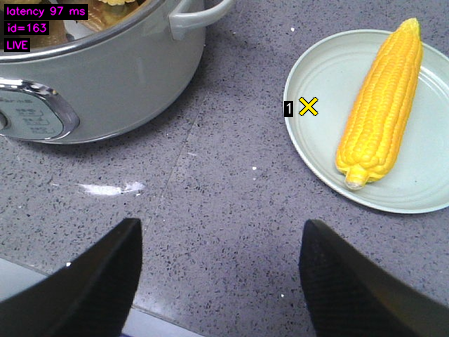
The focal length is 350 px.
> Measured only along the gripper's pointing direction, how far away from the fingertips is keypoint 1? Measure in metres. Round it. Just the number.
0.25
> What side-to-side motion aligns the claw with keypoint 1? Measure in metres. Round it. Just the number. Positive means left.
-0.09
